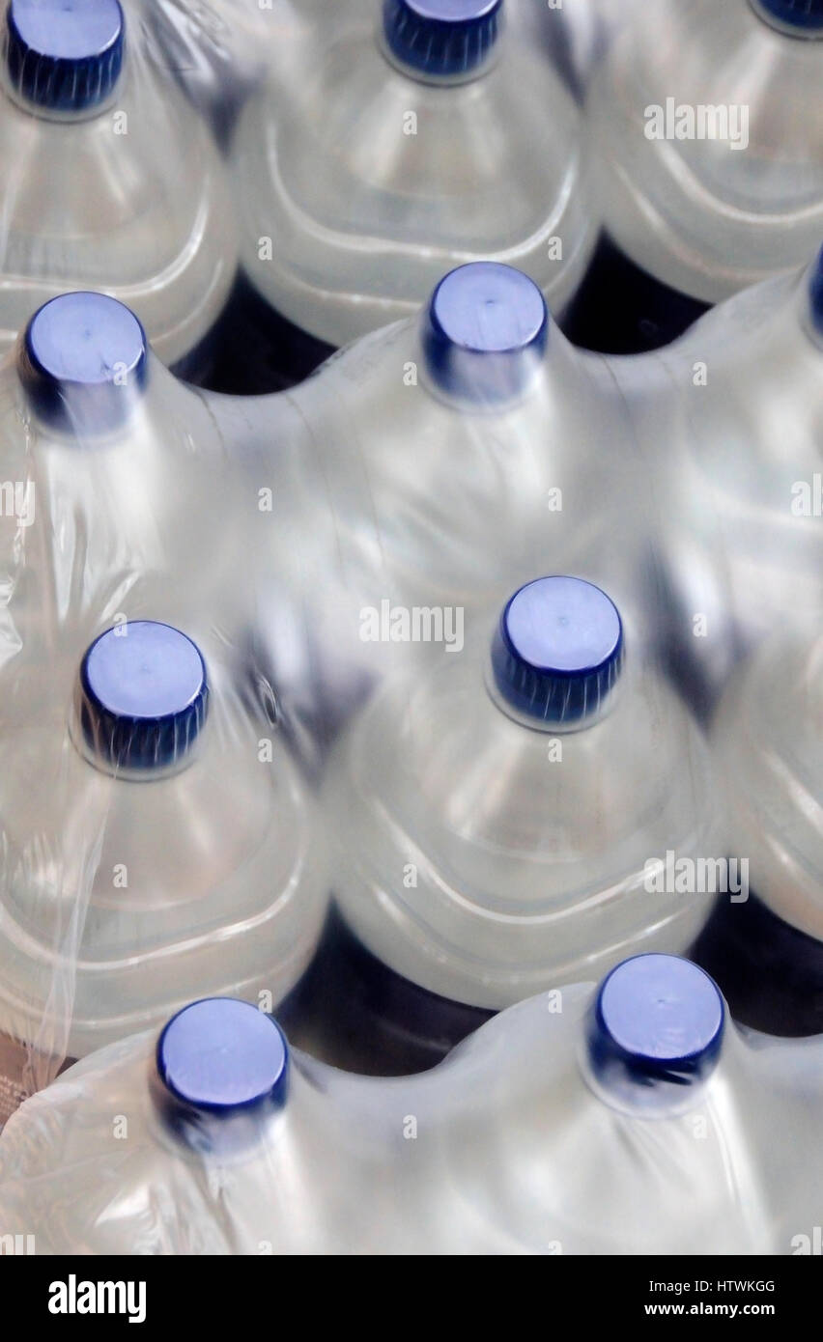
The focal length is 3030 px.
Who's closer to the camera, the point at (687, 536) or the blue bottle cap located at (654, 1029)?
blue bottle cap located at (654, 1029)
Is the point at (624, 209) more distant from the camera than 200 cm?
no
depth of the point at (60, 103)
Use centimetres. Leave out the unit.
76.6
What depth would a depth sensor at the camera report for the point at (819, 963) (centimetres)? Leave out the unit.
75.5
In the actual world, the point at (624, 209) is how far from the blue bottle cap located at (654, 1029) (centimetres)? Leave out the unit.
28.1
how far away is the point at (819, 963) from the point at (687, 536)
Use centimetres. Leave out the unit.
11.4
